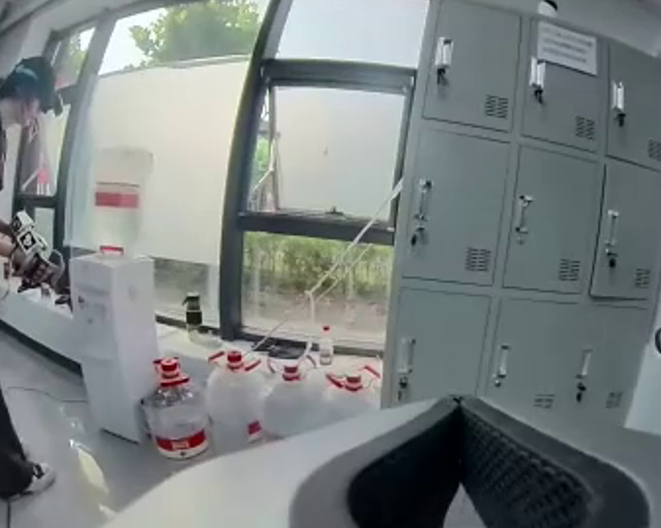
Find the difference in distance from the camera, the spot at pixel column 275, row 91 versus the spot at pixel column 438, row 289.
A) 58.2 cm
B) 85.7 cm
B

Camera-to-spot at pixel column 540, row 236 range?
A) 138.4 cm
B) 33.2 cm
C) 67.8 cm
C

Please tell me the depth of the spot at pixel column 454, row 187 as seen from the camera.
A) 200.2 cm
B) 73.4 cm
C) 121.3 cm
B

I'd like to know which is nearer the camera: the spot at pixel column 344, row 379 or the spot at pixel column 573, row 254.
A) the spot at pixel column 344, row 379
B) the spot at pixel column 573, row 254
B

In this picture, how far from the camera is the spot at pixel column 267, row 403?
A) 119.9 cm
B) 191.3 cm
A

